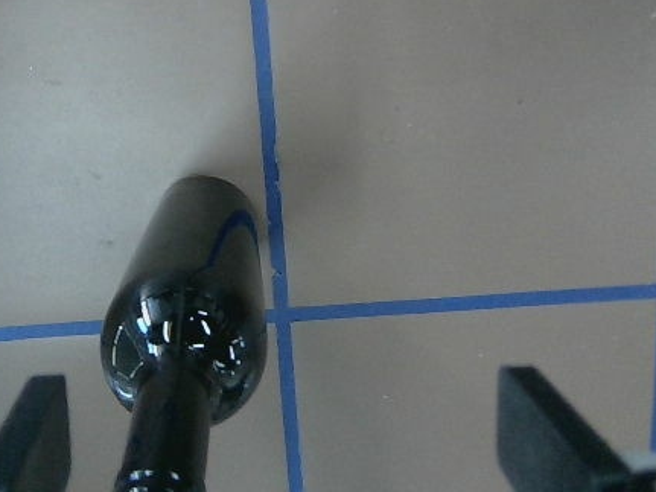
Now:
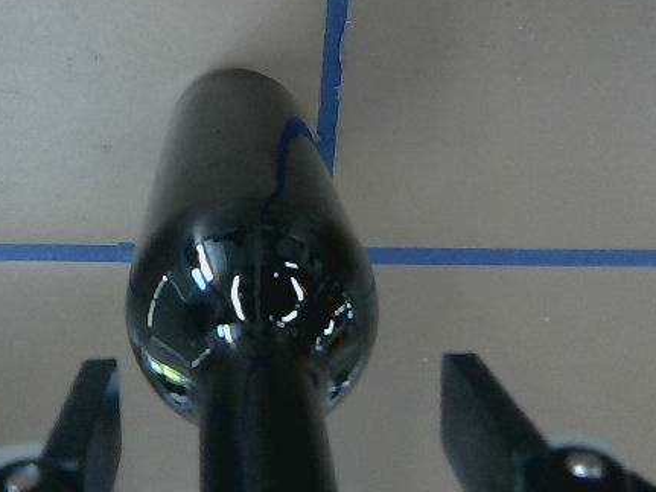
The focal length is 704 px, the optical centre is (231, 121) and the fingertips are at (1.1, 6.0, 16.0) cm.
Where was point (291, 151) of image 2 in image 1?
[229, 234]
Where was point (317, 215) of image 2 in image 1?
[227, 279]
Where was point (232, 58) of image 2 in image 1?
[195, 168]
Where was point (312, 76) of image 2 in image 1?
[257, 176]
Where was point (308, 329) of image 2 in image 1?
[210, 354]
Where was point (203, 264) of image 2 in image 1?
[144, 314]
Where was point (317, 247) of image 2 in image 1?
[222, 301]
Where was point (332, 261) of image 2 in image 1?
[232, 310]
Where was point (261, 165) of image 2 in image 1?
[188, 246]
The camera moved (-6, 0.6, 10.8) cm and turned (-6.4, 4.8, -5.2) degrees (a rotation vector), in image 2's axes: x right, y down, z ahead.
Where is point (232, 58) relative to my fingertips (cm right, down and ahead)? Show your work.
In image 1: (195, 168)
Lens distortion: small
With the camera's turn undone = (195, 168) rotated by (6.4, -4.8, 5.2) degrees = (135, 83)
Disparity in x = 135 - 232 = -97 px
Pixels from centre = 135 - 231 = -96 px
Depth = (focal length * move right - pixels from centre * move ahead) / disparity = (704 * (-6) - (-96) * 10.8) / (-97) = (-4224 - (-1036.8)) / (-97) = -3187.2 / (-97) = 32.9 cm
Right of the camera = (x - centre x) * depth / focal length = (232 - 231) * 32.9 / 704 = 0.0 cm
Down from the camera = (y - centre y) * depth / focal length = (58 - 121) * 32.9 / 704 = -2.9 cm
Offset = (right, down, depth) - fingertips = (0.0, -2.9, 32.9) - (1.1, 6.0, 16.0) = (-1.1, -8.9, 16.9) cm
Would the fingertips close on that exact spot? no
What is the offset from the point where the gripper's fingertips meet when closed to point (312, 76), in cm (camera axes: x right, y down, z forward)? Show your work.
In image 1: (257, 176)
Lens distortion: small
With the camera's turn undone = (257, 176) rotated by (6.4, -4.8, 5.2) degrees = (196, 97)
Disparity in x = 196 - 312 = -116 px
Pixels from centre = 196 - 231 = -35 px
Depth = (focal length * move right - pixels from centre * move ahead) / disparity = (704 * (-6) - (-35) * 10.8) / (-116) = (-4224 - (-378)) / (-116) = -3846 / (-116) = 33.2 cm
Right of the camera = (x - centre x) * depth / focal length = (312 - 231) * 33.2 / 704 = 3.8 cm
Down from the camera = (y - centre y) * depth / focal length = (76 - 121) * 33.2 / 704 = -2.1 cm
Offset = (right, down, depth) - fingertips = (3.8, -2.1, 33.2) - (1.1, 6.0, 16.0) = (2.7, -8.1, 17.2) cm
Would the fingertips close on that exact spot? no
